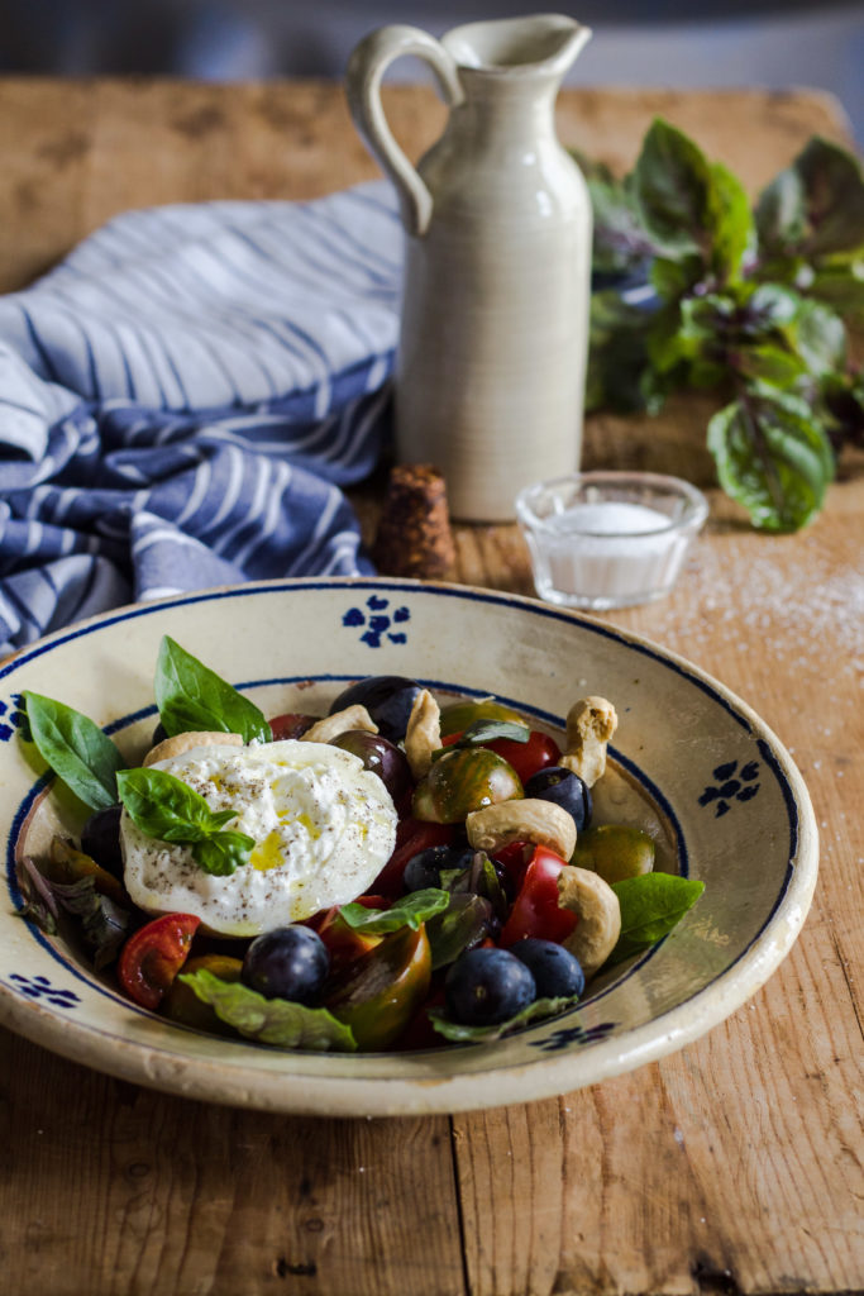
(1) Estimate how far the point at (99, 897) lies from the small glass bowl at pixel (609, 535) in the physical scene.
Options: 29.6cm | 12.0cm | 46.6cm | 18.8cm
Solution: 29.6cm
(2) At what distance from the camera does the green heirloom tomato at pixel (383, 987) appear?
Options: 61.2cm | 118.5cm
Solution: 61.2cm
(3) From the camera, how far is the point at (199, 486)?
Options: 14.5cm | 26.6cm | 48.7cm | 89.4cm
Solution: 89.4cm
(4) Please tell me the depth of the cream glazed pitcher as seen from the camera.
Options: 23.7cm | 45.9cm | 172.3cm | 88.9cm
Solution: 88.9cm
(5) Camera-to-cork stopper range?
Options: 185.5cm | 20.3cm | 88.8cm | 42.5cm
Solution: 88.8cm
(6) Estimate the camera's range to the small glass bowl at pixel (609, 535).
Options: 140.0cm | 85.6cm | 52.4cm
Solution: 85.6cm
